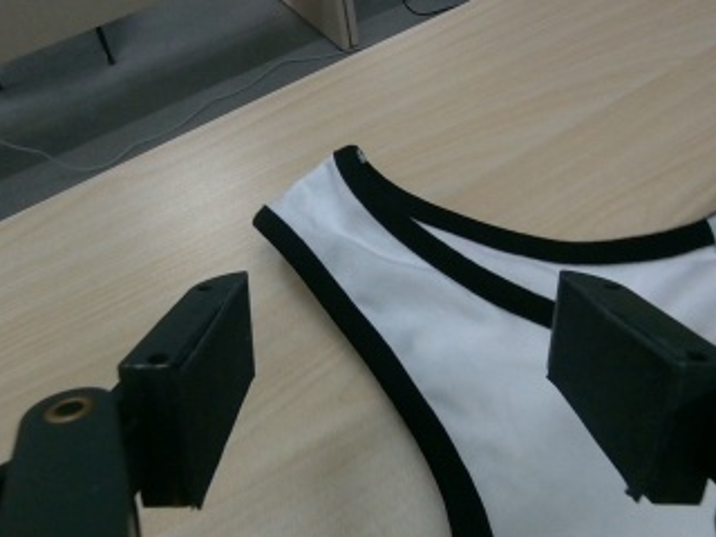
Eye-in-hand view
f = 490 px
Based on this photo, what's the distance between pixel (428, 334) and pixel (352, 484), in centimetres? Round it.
My estimate is 5 cm.
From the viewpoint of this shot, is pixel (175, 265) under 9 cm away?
No
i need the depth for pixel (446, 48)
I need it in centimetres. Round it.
Looks like 26 cm.
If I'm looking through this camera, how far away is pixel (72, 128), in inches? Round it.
That's 59 in.
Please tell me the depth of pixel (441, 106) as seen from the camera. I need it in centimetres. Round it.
I'd estimate 23 cm.
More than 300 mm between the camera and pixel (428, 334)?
No
